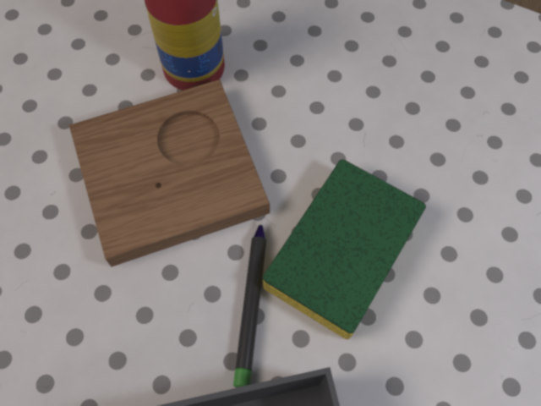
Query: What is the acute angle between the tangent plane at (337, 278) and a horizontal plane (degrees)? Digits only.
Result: 0
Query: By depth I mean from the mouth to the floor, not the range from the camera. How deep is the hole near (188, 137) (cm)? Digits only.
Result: 0.5
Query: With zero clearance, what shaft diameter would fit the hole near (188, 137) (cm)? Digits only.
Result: 4.9
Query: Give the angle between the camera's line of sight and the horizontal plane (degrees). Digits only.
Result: 66
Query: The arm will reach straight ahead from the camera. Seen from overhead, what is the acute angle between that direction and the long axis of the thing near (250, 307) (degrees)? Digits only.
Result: 6
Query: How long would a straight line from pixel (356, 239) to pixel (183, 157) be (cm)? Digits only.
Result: 15.0
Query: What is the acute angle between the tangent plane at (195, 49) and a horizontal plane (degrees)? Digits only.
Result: 90
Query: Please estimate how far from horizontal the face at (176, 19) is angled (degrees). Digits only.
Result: 90
